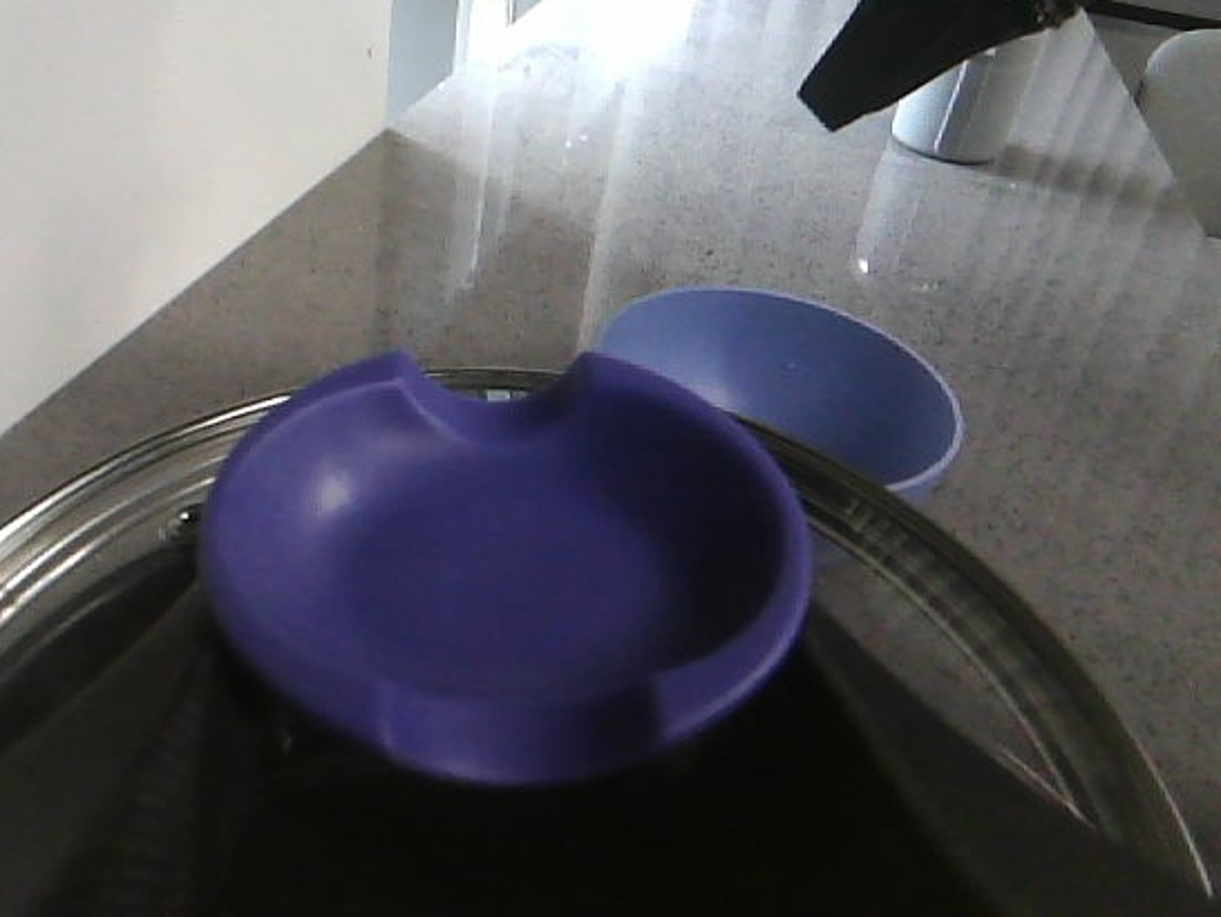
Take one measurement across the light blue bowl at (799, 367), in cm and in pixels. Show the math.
True size ≈ 14.9 cm
Edge pixels: (646, 297), (961, 444)
Size in the image = √((961 − 646)² + (444 − 297)²) = 348 px
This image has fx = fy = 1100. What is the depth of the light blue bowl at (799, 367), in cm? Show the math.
Depth = focal length × true size ÷ size in the image = 1100 × 14.9 ÷ 348 = 47.1 cm
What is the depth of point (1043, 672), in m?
0.155
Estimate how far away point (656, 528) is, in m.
0.106
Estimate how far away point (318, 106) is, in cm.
68.8
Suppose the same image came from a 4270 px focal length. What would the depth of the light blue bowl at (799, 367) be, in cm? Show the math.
Depth = focal length × true size ÷ size in the image = 4270 × 14.9 ÷ 348 = 182.8 cm
